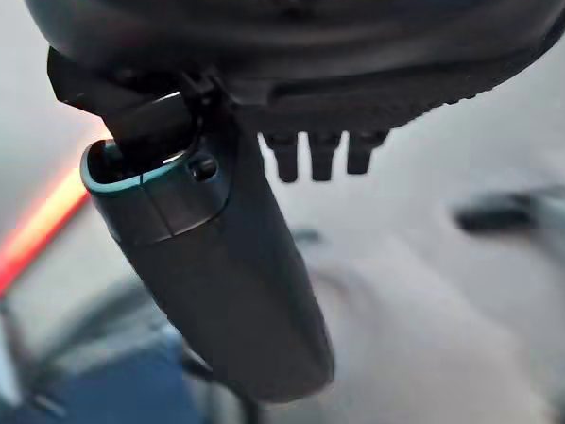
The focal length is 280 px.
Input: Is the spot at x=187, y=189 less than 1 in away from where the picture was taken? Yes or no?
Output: No.
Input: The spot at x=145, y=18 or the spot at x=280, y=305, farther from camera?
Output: The spot at x=280, y=305.
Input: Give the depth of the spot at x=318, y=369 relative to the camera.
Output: Roughly 3.7 in.
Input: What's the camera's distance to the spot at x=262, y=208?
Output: Roughly 3.0 in.
